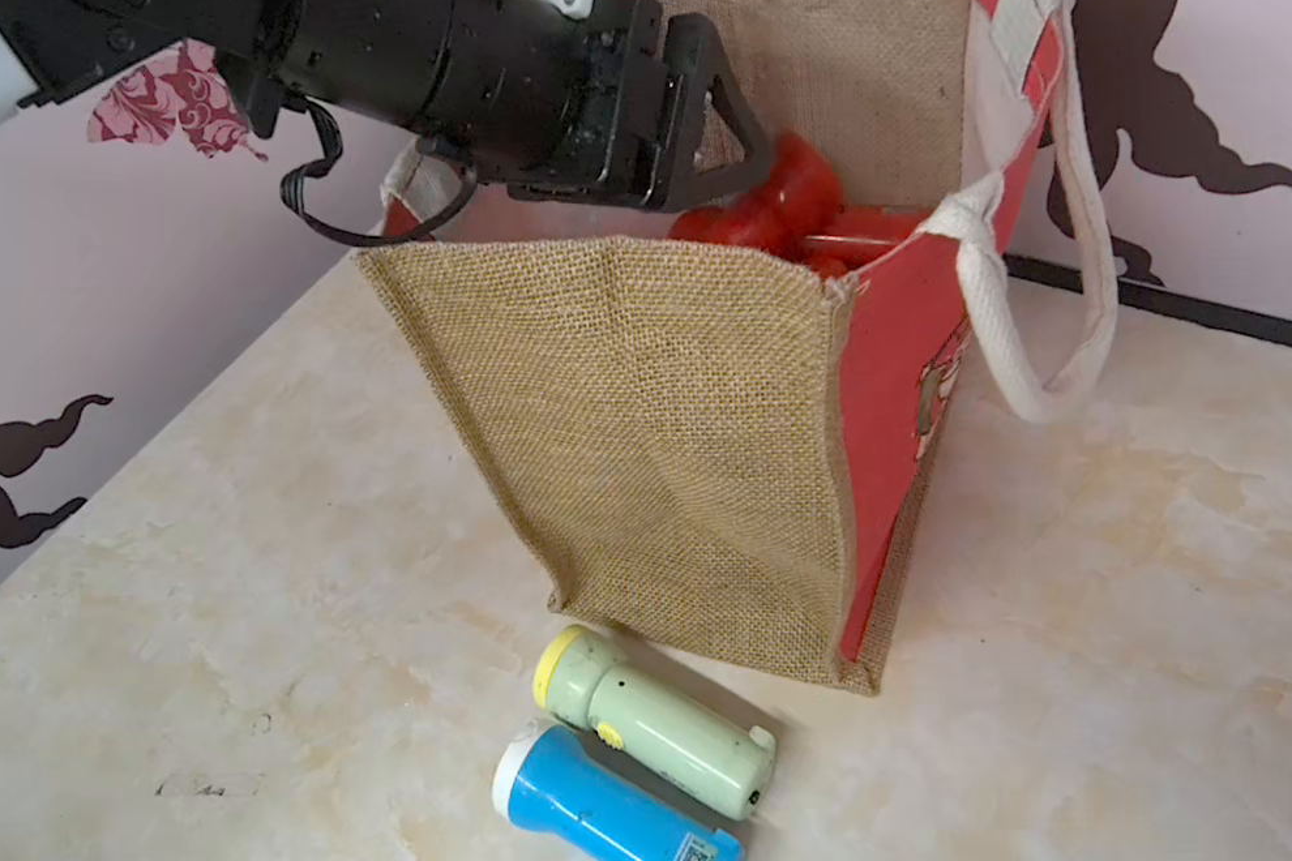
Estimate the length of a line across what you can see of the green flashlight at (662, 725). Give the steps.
True size ≈ 12.2 cm
Endpoints: (543, 656), (764, 785)
Apparent size = √((764 − 543)² + (785 − 656)²) = 256 px
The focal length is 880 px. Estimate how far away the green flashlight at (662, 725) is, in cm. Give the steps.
Distance = focal length × true size ÷ apparent size = 880 × 12.2 ÷ 256 = 41.9 cm
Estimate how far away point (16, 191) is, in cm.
63.5
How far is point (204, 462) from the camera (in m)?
0.67
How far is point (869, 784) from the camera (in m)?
0.41
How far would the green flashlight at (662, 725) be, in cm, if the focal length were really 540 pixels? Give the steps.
Distance = focal length × true size ÷ apparent size = 540 × 12.2 ÷ 256 = 25.7 cm
